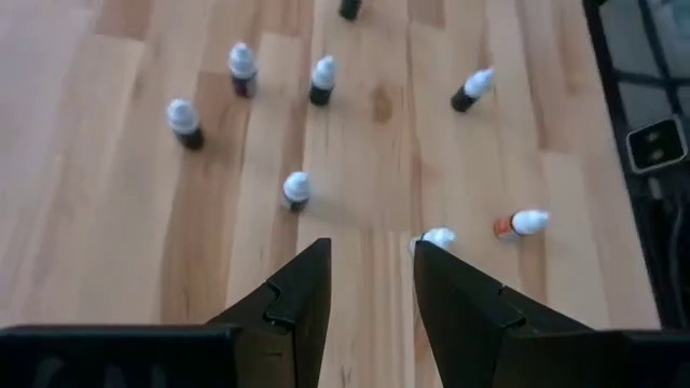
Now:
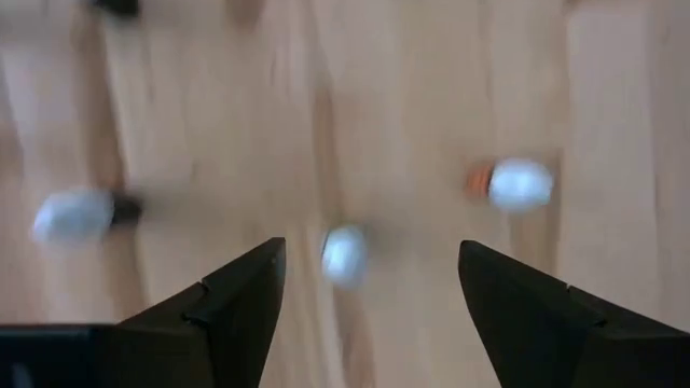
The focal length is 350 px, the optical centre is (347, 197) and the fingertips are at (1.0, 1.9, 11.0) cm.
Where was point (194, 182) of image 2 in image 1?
[339, 195]
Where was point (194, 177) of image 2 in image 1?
[340, 192]
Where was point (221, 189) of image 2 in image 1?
[354, 202]
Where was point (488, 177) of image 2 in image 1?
[504, 223]
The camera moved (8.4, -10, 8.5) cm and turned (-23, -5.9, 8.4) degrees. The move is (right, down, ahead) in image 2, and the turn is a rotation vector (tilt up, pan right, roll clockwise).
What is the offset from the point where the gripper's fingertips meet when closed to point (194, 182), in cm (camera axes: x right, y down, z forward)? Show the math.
Same point in image 1: (339, 195)
Lens distortion: small
With the camera's turn undone = (339, 195) rotated by (23, 5.9, -8.4) degrees = (365, 45)
Parallax in x = 365 − 194 = 171 px
Pixels from centre = 365 − 347 = 18 px
Depth = (focal length × move right − pixels from centre × move ahead) / parallax = (350 × 8.4 − 18 × 8.5) / 171 = (2940 − 153) / 171 = 2787 / 171 = 16.3 cm
Right of the camera = (x − centre x) × depth / focal length = (194 − 347) × 16.3 / 350 = -7.1 cm
Down from the camera = (y − centre y) × depth / focal length = (182 − 197) × 16.3 / 350 = -0.7 cm
From the fingertips = (right, down, depth) − fingertips = (-7.1, -0.7, 16.3) − (1.0, 1.9, 11.0) = (-8.1, -2.6, 5.3) cm
Between the fingers? no
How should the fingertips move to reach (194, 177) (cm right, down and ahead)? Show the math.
Same point in image 1: (340, 192)
Lens distortion: small
With the camera's turn undone = (340, 192) rotated by (23, 5.9, -8.4) degrees = (366, 41)
Parallax in x = 366 − 194 = 172 px
Pixels from centre = 366 − 347 = 19 px
Depth = (focal length × move right − pixels from centre × move ahead) / parallax = (350 × 8.4 − 19 × 8.5) / 172 = (2940 − 161.5) / 172 = 2778.5 / 172 = 16.2 cm
Right of the camera = (x − centre x) × depth / focal length = (194 − 347) × 16.2 / 350 = -7.1 cm
Down from the camera = (y − centre y) × depth / focal length = (177 − 197) × 16.2 / 350 = -0.9 cm
From the fingertips = (right, down, depth) − fingertips = (-7.1, -0.9, 16.2) − (1.0, 1.9, 11.0) = (-8.1, -2.8, 5.2) cm
Between the fingers? no
